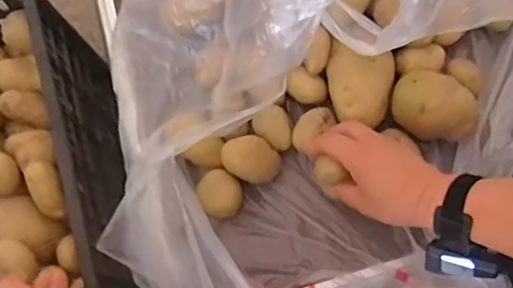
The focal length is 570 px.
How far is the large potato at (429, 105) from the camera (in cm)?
65.2
